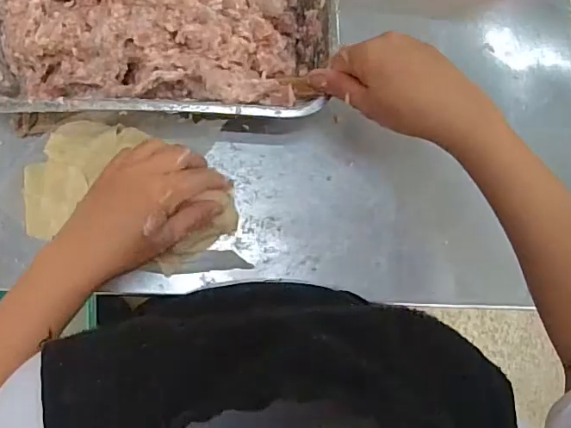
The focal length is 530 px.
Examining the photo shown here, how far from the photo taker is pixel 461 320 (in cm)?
142.2

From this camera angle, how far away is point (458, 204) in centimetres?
54.1

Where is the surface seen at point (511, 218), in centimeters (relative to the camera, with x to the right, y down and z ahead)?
(16.1, -0.2, 34.9)

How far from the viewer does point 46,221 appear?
469 millimetres

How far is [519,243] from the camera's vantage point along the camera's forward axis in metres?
0.355

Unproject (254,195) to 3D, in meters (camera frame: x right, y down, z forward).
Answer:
(-0.029, -0.017, 0.505)

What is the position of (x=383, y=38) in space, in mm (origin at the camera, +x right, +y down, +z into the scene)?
(79, -129, 376)

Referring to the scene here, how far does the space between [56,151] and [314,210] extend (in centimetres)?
25.5

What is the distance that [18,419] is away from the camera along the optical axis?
21.3 centimetres

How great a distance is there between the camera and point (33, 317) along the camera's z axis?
0.328m

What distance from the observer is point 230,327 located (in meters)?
0.275

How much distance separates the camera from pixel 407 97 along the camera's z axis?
1.168 feet

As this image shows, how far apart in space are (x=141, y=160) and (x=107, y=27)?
129mm

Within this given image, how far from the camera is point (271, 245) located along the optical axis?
1.644 ft
